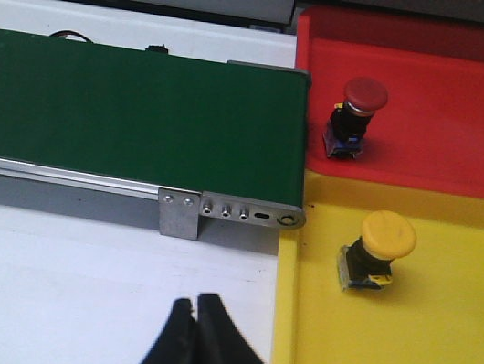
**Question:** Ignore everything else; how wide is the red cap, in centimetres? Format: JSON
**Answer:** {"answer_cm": 3.6}

